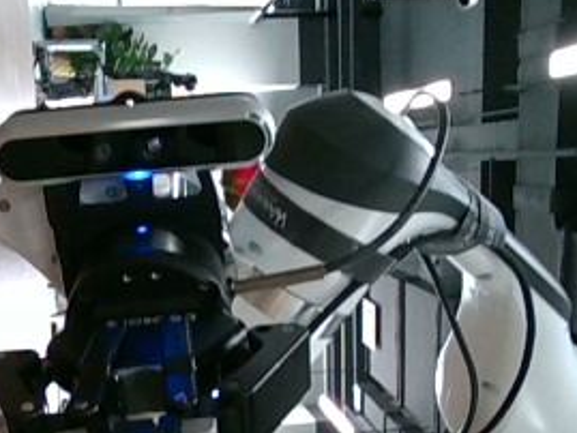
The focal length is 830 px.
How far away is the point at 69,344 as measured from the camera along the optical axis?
10.94 inches

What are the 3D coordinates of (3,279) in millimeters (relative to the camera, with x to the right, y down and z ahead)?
(-339, 74, 960)

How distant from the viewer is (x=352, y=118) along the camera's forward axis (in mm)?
480

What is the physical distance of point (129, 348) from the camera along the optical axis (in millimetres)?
270

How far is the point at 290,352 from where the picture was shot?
0.960ft

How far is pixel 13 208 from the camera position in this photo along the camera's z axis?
0.944 ft

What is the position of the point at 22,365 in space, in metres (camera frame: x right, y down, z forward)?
(-0.096, 0.053, 0.287)

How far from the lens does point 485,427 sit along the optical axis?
58.9 cm

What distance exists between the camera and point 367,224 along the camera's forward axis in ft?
1.565

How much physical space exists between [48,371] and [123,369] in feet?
0.147

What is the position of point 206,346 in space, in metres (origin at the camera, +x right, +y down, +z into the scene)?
(-0.028, 0.044, 0.279)

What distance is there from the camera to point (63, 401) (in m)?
0.277

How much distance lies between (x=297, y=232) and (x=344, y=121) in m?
0.066

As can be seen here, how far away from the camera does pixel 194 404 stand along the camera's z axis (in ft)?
0.851
